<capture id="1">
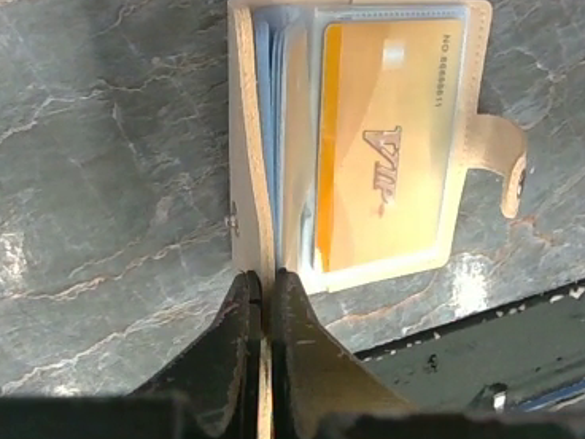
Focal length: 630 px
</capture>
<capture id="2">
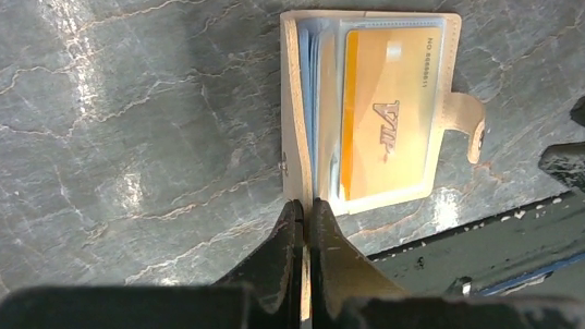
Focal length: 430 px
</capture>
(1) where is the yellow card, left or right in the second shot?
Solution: right
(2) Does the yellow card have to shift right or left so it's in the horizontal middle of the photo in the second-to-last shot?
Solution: left
